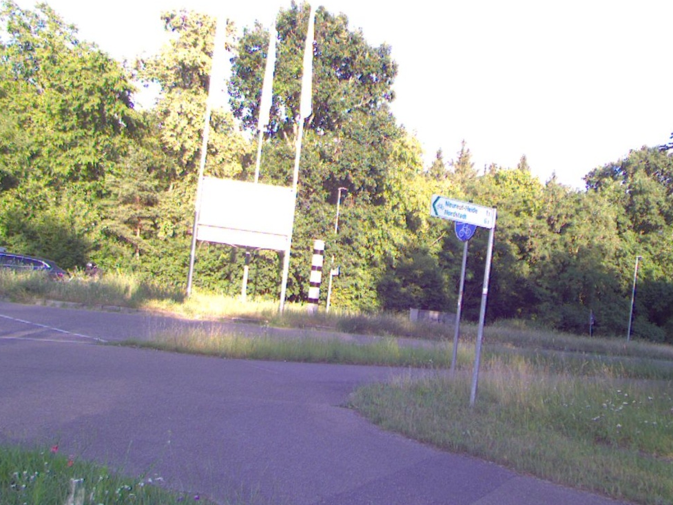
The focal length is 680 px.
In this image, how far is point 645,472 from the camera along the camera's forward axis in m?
6.17

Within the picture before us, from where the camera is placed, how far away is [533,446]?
6613mm

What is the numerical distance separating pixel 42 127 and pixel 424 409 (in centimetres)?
5443

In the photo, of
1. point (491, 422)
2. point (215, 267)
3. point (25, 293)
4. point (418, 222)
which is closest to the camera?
point (491, 422)

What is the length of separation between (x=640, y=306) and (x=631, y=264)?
14.7 ft

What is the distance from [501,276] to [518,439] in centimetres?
5950

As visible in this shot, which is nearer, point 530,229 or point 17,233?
point 17,233

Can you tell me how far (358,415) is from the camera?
7.82 meters

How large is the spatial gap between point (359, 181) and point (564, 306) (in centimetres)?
2435

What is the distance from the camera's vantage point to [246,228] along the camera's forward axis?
78.6 feet

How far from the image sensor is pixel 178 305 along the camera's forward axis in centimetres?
2228

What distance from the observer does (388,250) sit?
53234 mm

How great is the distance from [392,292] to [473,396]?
4174cm

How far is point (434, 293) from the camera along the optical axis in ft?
173

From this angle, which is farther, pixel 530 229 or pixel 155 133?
pixel 530 229

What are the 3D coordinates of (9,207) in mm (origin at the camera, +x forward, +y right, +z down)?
(39529, -18344, -2333)

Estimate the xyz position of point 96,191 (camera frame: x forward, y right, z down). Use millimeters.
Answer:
(49280, -16897, -4003)

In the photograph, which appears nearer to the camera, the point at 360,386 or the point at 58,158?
the point at 360,386

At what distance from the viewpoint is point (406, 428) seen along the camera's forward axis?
281 inches

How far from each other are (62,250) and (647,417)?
123 feet

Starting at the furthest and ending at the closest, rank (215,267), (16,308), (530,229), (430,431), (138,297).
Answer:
(530,229)
(215,267)
(138,297)
(16,308)
(430,431)

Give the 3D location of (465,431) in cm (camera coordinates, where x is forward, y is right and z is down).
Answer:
(718, 140, 186)

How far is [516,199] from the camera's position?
73.4 metres
